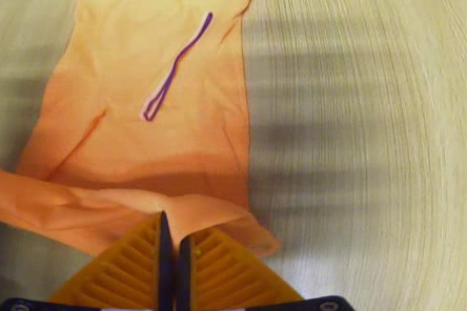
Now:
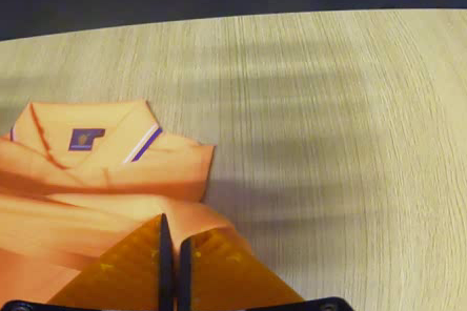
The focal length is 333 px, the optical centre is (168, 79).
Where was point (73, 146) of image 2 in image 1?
out of view
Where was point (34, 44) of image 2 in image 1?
out of view
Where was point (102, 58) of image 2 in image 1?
out of view
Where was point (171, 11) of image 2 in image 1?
out of view
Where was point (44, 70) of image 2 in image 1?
out of view
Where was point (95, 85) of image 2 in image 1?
out of view
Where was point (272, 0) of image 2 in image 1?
out of view
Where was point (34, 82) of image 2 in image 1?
out of view
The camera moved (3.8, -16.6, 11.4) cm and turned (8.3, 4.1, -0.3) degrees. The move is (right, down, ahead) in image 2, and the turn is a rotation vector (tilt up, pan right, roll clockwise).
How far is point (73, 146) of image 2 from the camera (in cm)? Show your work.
Same point in image 1: out of view, so can't triangulate
Depth ≈ 33.7 cm
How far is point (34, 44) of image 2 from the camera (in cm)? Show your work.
Same point in image 1: out of view, so can't triangulate
Depth ≈ 47.6 cm
